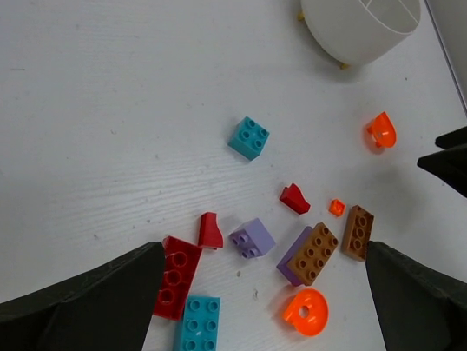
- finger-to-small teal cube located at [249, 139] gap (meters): 0.223
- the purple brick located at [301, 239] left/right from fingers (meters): 0.034 to the right
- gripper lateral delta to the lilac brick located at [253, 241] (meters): 0.015 to the left
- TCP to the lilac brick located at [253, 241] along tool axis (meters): 0.096
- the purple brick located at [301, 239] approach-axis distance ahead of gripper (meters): 0.129
